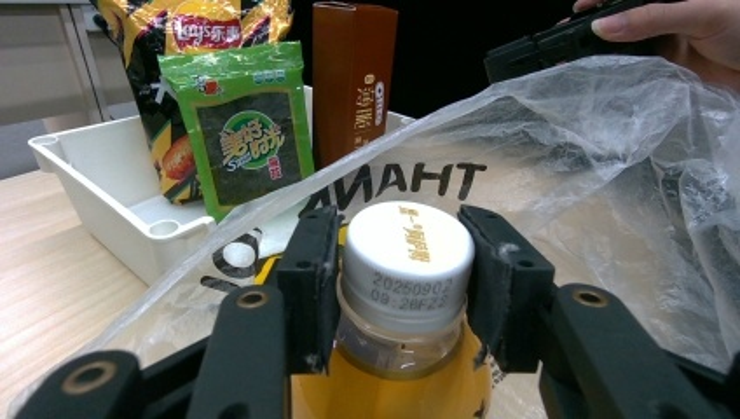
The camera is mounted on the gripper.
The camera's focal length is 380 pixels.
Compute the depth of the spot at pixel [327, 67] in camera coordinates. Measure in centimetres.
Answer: 32.9cm
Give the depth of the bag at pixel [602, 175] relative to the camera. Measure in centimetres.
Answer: 21.3cm
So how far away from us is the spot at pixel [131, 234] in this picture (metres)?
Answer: 0.237m
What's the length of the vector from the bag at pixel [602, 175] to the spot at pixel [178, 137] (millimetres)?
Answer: 324mm
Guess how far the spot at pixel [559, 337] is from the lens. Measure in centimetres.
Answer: 6.5cm
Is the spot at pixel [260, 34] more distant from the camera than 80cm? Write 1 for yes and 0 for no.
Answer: 0
